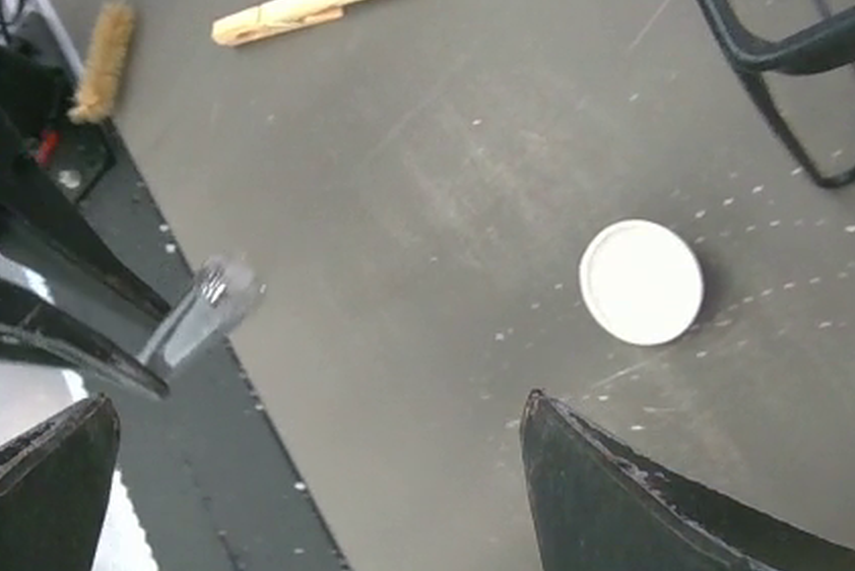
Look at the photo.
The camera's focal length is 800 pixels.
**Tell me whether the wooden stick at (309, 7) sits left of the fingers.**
Yes

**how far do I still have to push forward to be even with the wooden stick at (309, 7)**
0.356 m

